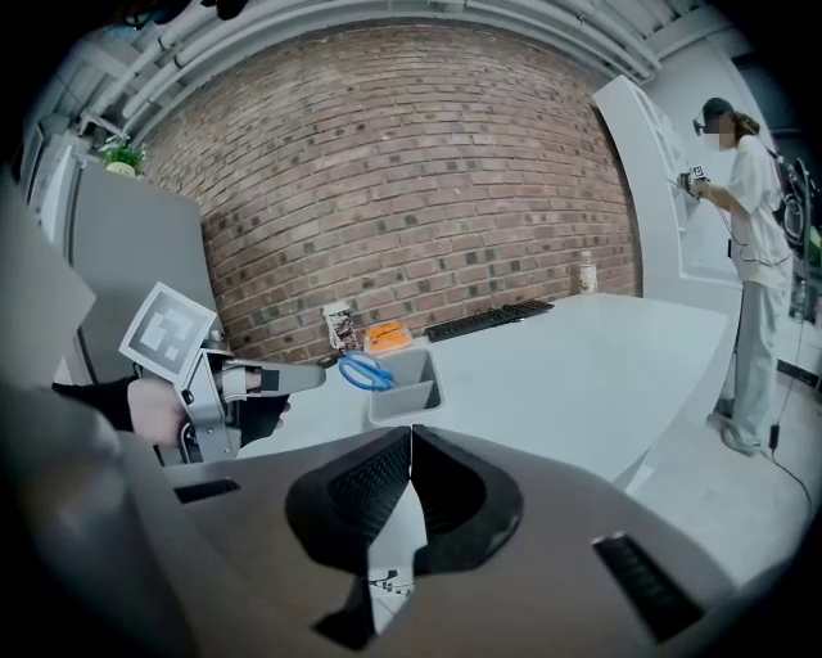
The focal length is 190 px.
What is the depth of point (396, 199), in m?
0.585
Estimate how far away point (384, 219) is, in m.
0.597
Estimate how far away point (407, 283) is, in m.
0.655
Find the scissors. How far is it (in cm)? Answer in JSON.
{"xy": [361, 364], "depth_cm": 26.2}
